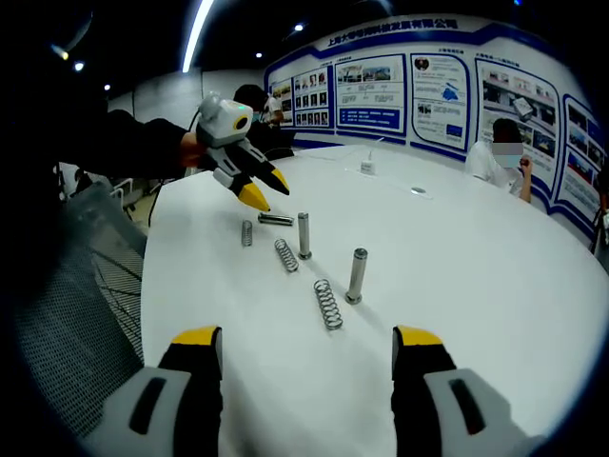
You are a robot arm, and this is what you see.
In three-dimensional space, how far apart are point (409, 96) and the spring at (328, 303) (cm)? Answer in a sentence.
Between point (409, 96) and the spring at (328, 303), the distance is 240.6 cm.
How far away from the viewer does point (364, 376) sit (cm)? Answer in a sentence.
The camera sees point (364, 376) at a depth of 11.9 cm.
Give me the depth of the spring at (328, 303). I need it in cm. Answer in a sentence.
The distance between the lens and the spring at (328, 303) is 17.2 cm.
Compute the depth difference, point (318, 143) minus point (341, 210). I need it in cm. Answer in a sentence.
Measured from the camera, point (318, 143) sits behind point (341, 210) by 289.8 cm.
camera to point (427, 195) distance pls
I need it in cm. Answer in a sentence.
The image puts point (427, 195) at a depth of 42.6 cm.
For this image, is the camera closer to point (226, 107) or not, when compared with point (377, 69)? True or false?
true
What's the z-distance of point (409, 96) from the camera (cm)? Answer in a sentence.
The distance from the camera to point (409, 96) comes out to 161.3 cm.
